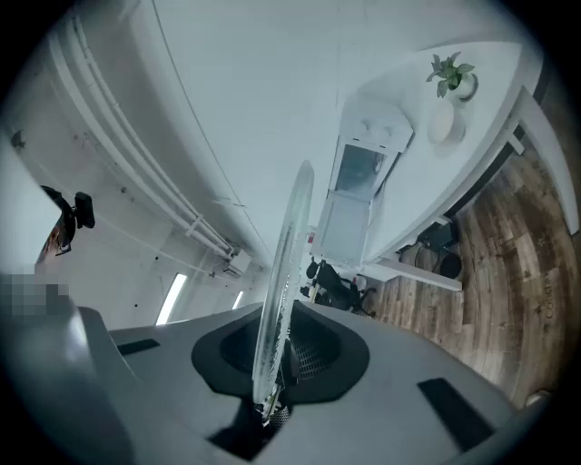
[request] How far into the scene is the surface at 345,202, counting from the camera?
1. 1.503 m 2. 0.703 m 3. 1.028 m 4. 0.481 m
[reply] 2
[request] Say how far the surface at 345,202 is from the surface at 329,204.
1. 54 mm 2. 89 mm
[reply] 2
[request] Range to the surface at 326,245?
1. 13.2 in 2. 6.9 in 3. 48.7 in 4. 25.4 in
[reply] 4
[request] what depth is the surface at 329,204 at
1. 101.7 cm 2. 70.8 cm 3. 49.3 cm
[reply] 2
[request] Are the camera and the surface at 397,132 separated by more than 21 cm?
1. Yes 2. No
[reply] 1
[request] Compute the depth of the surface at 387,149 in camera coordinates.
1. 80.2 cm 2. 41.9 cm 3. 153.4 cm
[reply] 2
